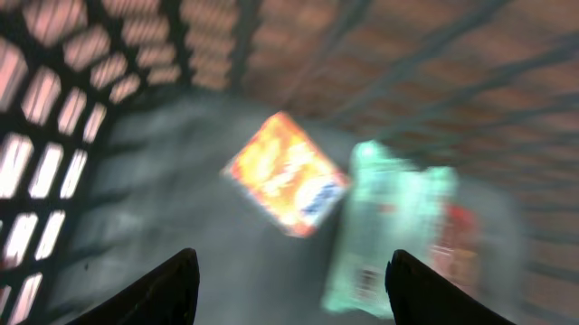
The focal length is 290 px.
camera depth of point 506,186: 25.7 cm
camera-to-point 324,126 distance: 22.4 cm
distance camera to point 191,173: 21.3 cm
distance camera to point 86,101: 16.6 cm
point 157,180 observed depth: 20.6 cm
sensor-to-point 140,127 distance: 20.5 cm
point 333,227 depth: 23.5 cm
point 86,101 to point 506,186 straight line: 32.5 cm
